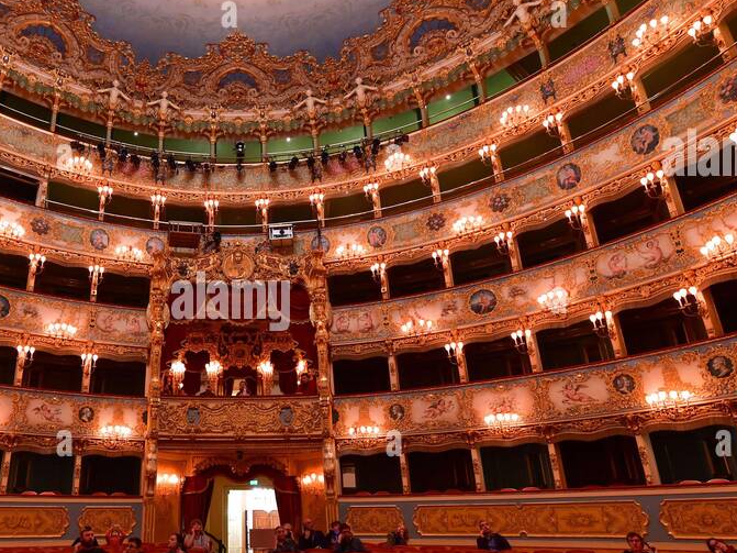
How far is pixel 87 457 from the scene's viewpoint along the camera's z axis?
55.6ft

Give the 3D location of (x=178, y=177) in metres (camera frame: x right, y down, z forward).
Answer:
(-7.99, -4.04, 22.51)

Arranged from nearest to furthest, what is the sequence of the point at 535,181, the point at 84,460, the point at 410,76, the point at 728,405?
the point at 728,405 → the point at 84,460 → the point at 535,181 → the point at 410,76

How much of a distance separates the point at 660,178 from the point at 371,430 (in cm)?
1029

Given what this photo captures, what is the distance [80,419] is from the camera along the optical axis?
1551 cm

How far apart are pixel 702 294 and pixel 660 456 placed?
4290 millimetres

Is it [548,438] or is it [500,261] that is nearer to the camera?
[548,438]

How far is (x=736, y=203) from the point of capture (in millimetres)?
15442

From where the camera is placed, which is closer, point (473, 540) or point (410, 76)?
point (473, 540)

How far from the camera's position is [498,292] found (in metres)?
18.7

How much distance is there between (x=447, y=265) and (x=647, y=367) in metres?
6.63

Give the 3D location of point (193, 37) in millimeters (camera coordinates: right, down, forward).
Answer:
(-7375, -9618, 23170)

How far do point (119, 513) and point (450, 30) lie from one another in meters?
21.1

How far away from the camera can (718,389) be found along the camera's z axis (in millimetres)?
14294

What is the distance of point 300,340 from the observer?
19.4 meters

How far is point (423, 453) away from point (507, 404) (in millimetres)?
3783

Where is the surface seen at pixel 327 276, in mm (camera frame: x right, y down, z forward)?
(-1730, 112, 21089)

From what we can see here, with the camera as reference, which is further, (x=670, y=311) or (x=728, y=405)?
(x=670, y=311)

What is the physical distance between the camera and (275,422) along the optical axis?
1709cm

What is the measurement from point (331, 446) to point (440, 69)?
15307 millimetres

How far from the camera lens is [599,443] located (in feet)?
57.2

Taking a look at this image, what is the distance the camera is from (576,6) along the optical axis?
72.9ft

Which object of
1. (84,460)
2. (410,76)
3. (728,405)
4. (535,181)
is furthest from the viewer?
(410,76)
